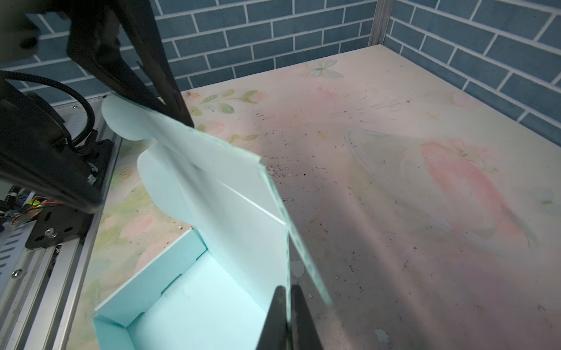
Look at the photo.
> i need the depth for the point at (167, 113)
About 0.119 metres.
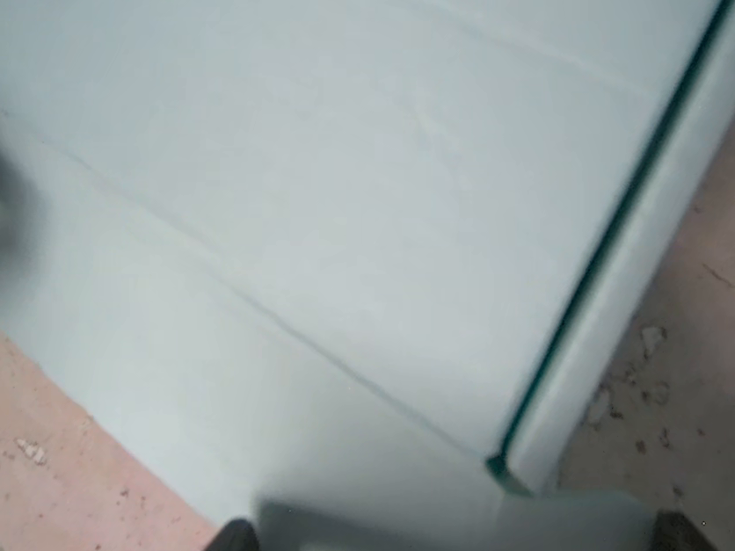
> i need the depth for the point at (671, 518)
About 0.091 metres.
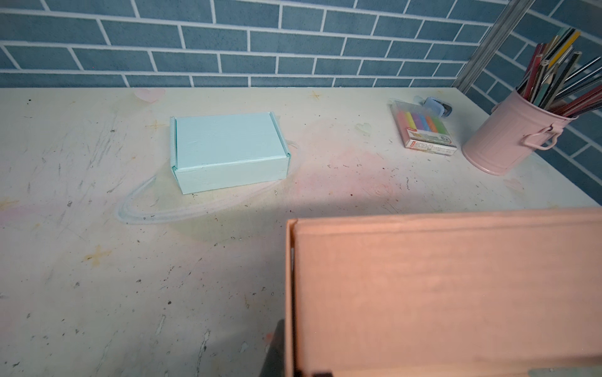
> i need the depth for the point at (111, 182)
About 0.287 metres.
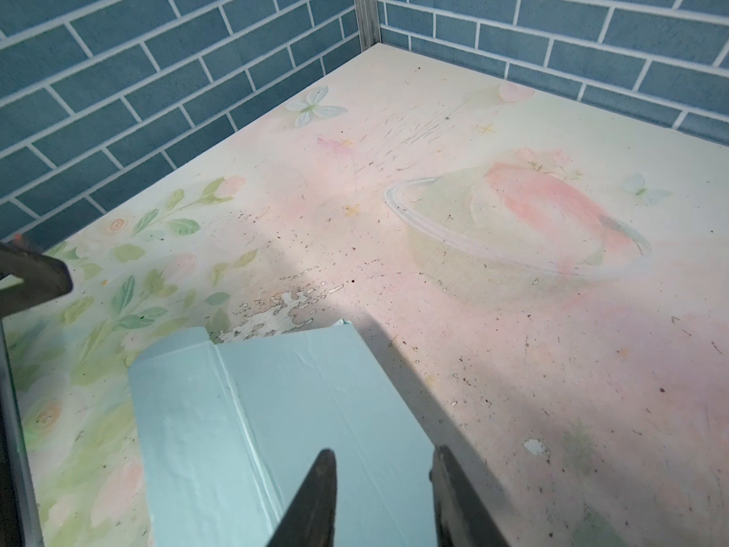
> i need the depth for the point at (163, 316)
About 0.344 metres.
